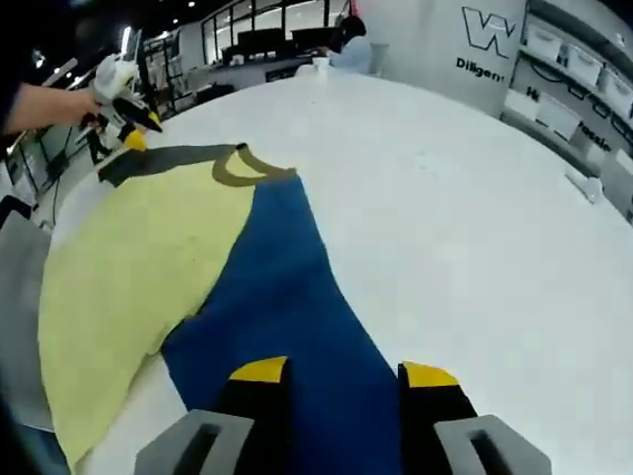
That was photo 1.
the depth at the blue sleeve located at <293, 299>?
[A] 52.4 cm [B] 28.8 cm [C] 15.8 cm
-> C
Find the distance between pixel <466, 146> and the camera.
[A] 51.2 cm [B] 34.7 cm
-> B
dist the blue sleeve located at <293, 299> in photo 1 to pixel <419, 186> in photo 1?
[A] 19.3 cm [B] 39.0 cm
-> A
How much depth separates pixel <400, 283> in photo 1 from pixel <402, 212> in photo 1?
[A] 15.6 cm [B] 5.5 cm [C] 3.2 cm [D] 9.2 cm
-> B
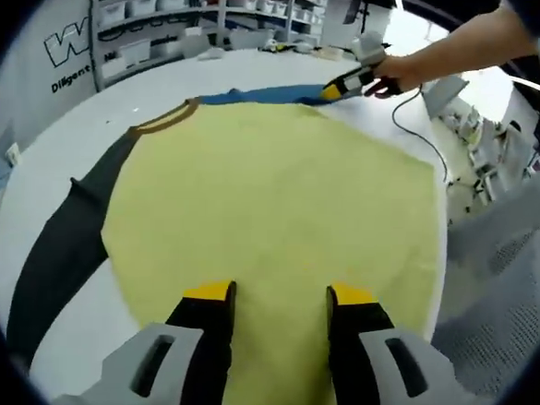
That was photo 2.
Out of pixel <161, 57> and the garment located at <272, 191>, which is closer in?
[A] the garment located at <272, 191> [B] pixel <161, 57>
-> A
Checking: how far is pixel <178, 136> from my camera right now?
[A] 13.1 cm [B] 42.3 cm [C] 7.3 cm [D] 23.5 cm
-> D
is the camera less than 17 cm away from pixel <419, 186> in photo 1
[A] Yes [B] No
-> B
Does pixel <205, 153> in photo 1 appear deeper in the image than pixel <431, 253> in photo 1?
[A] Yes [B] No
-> A
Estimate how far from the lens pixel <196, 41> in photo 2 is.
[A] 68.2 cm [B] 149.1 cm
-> B
